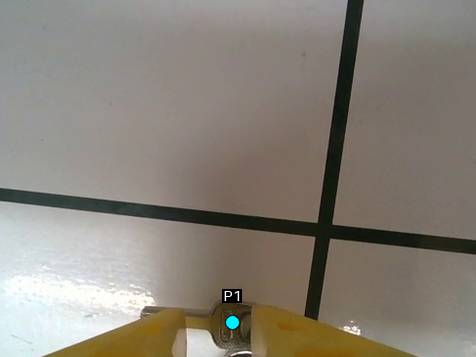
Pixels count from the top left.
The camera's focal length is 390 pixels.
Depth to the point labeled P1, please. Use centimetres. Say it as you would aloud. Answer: eleven centimetres
